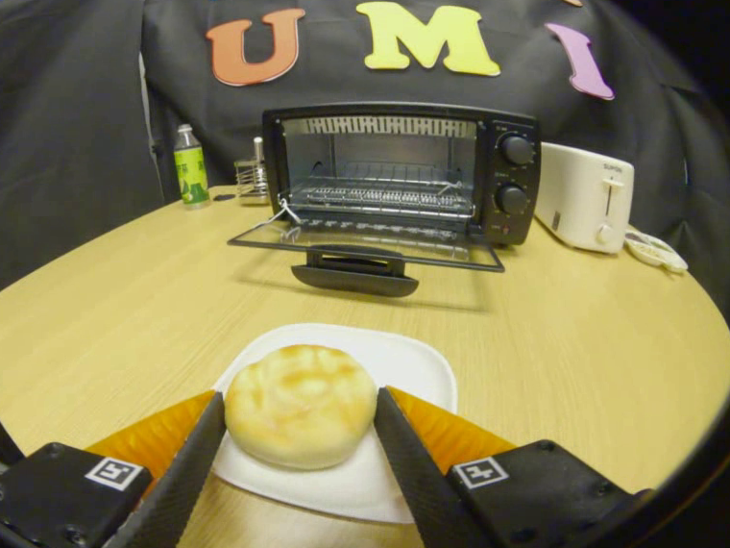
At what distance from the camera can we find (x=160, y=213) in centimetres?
53.0

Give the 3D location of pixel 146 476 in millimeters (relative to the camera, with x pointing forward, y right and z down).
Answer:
(53, -59, 70)

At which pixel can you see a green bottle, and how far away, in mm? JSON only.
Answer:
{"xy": [189, 165], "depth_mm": 485}

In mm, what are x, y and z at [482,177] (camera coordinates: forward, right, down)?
(322, 140, -124)

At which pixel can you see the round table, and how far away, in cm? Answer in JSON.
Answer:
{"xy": [112, 308], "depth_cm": 22.1}

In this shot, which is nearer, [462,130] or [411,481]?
[411,481]

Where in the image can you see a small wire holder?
(252, 177)

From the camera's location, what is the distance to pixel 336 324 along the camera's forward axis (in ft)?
0.777

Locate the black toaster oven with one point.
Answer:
(400,168)

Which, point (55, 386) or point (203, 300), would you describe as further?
point (203, 300)

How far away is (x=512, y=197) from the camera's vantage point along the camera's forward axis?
0.311m

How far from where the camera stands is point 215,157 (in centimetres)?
74.3

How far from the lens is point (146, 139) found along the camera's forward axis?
2.210 feet

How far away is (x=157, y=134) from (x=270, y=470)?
1.038m

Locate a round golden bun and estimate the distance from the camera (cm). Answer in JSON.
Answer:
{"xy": [299, 417], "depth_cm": 11.8}

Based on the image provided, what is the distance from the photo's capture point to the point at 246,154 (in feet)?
2.404

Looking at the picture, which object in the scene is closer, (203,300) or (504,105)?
(203,300)

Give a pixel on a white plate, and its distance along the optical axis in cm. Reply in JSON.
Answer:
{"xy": [410, 365], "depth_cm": 19.7}

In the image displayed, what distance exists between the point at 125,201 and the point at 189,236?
20.51 inches

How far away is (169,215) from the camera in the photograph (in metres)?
0.517

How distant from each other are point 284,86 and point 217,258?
0.609 metres

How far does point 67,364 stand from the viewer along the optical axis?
0.142 m

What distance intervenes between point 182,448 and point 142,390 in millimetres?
102
